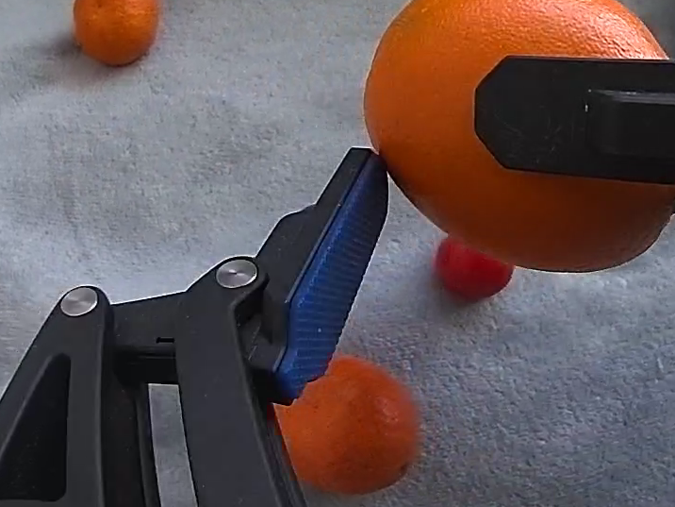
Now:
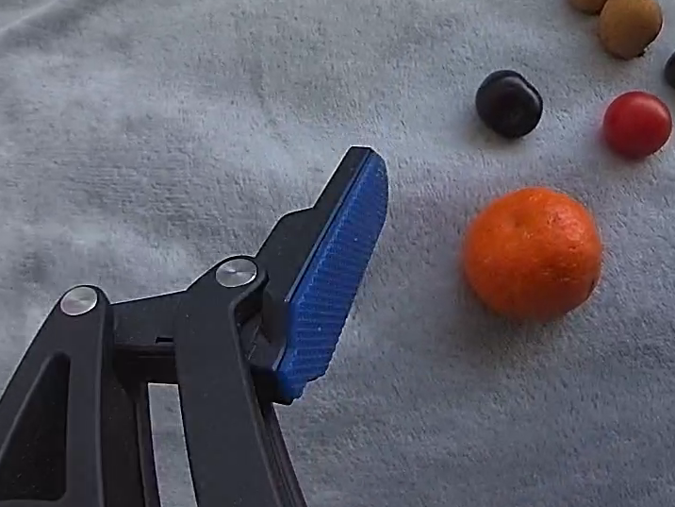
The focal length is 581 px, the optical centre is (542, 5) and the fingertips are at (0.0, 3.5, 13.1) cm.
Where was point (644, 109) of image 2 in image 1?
[474, 254]
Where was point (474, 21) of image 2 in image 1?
[298, 131]
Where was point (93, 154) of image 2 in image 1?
out of view
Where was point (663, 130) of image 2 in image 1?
[500, 275]
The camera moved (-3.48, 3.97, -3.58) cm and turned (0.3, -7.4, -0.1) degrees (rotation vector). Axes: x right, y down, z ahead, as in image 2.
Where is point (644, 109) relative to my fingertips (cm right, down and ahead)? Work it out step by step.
Same point in image 1: (474, 254)
Lens distortion: too large to triangulate
Depth by eye ≈ 20.6 cm
Right of the camera = (x − centre x) × depth ÷ focal length = (644 − 542) × 20.6 ÷ 581 = 3.6 cm
Down from the camera = (y − centre y) × depth ÷ focal length = (109 − 5) × 20.6 ÷ 581 = 3.7 cm
Offset = (right, down, depth) − fingertips = (3.6, 3.7, 20.6) − (0.0, 3.5, 13.1) = (3.6, 0.2, 7.5) cm
Between the fingers? no
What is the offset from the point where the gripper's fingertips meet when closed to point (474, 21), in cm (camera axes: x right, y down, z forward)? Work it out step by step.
Same point in image 1: (298, 131)
Lens distortion: too large to triangulate
Depth by eye ≈ 23.9 cm
Right of the camera = (x − centre x) × depth ÷ focal length = (474 − 542) × 23.9 ÷ 581 = -2.8 cm
Down from the camera = (y − centre y) × depth ÷ focal length = (21 − 5) × 23.9 ÷ 581 = 0.7 cm
Offset = (right, down, depth) − fingertips = (-2.8, 0.7, 23.9) − (0.0, 3.5, 13.1) = (-2.8, -2.8, 10.8) cm
Between the fingers? no
